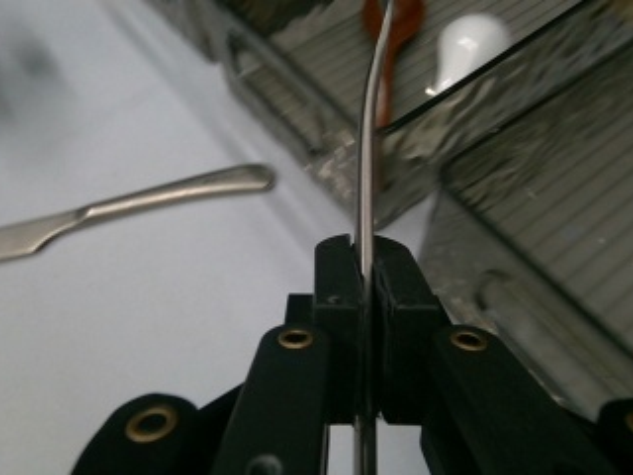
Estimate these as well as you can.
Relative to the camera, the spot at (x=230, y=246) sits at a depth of 22.8 centimetres.
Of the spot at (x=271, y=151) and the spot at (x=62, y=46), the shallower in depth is the spot at (x=271, y=151).
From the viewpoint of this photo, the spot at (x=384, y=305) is 7.9 centimetres away.
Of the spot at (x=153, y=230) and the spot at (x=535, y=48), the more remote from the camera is the spot at (x=153, y=230).
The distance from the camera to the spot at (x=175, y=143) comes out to 26.7 centimetres.
